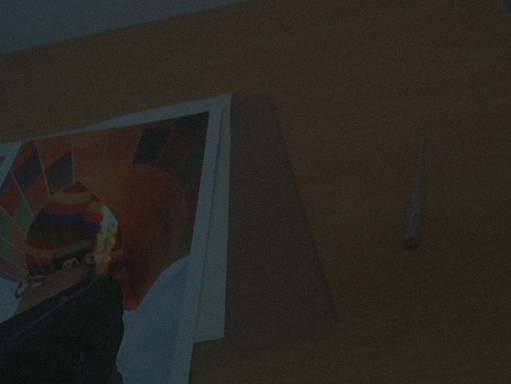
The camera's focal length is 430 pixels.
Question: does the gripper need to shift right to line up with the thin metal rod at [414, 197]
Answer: yes

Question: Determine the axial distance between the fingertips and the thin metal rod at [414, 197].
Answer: About 0.287 m, forward only.

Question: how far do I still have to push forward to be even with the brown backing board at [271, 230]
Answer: Around 0.278 m forward.

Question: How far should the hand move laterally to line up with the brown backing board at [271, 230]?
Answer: Best guess: 0.048 m left.

